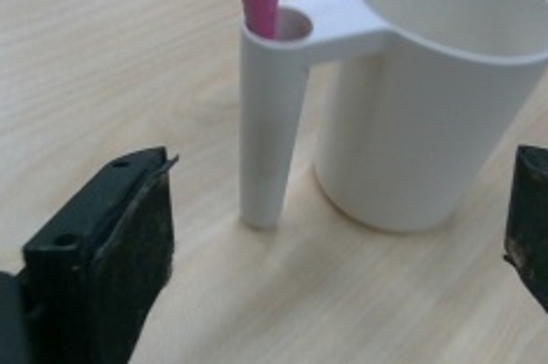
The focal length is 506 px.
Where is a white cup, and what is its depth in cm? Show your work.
Location: (426, 81)
Edge pixels: (240, 87), (535, 87)
Span in pixels = 535 − 240 = 295 px
Real span ≈ 9.8 cm
Depth = focal length × real span ÷ span in pixels = 506 × 9.8 ÷ 295 = 16.8 cm
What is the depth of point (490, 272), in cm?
21.5
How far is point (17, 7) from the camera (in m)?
0.294
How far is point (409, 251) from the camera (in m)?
0.216
